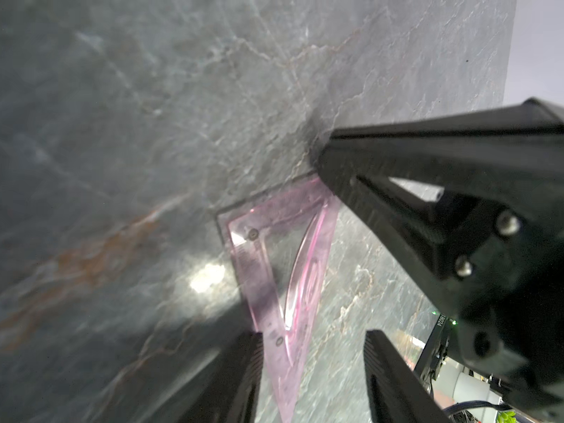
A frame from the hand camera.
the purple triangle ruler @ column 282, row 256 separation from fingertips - 0.03 m.
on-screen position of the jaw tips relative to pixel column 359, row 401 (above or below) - Above.
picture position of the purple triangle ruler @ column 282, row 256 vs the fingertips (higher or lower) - Higher.
